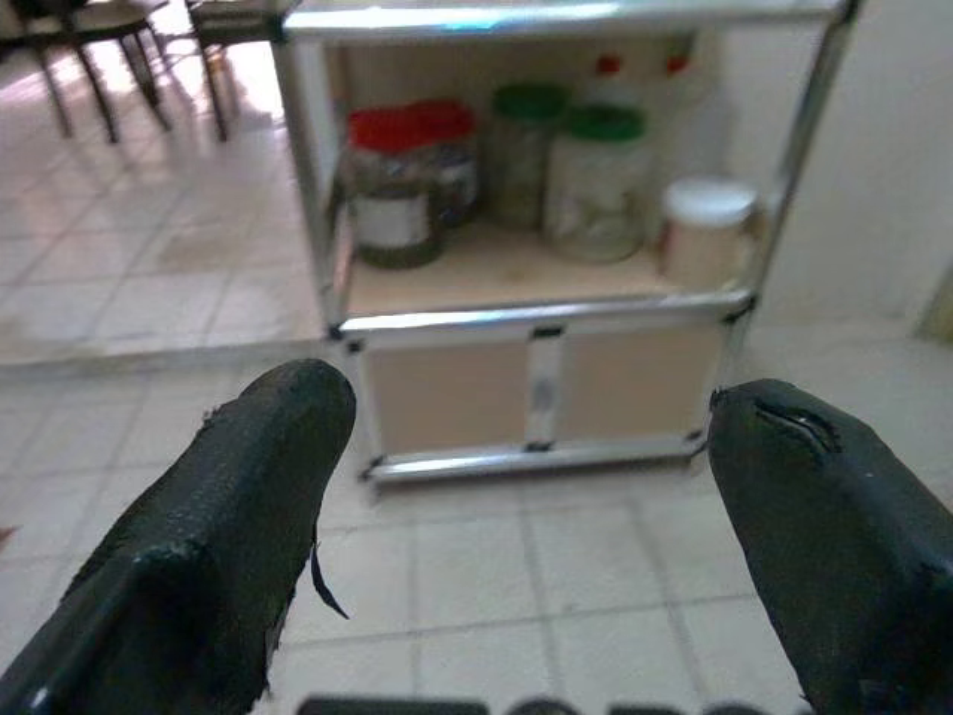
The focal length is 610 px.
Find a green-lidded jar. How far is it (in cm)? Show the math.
Location: (527, 110)
Edge pixels: (504, 224), (533, 84)
Apparent size = sqrt((533 - 504)**2 + (224 - 84)**2) = 143 px
Real size ~ 21.0 cm
Depth = focal length * real size / apparent size = 610 * 21.0 / 143 = 89.6 cm
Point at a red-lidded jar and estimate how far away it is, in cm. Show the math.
Location: (392, 197)
Edge pixels: (381, 108), (400, 267)
Apparent size = sqrt((400 - 381)**2 + (267 - 108)**2) = 160 px
Real size ~ 21.7 cm
Depth = focal length * real size / apparent size = 610 * 21.7 / 160 = 82.7 cm
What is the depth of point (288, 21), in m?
0.571
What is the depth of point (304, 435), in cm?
8.0
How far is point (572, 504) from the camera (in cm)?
100.1
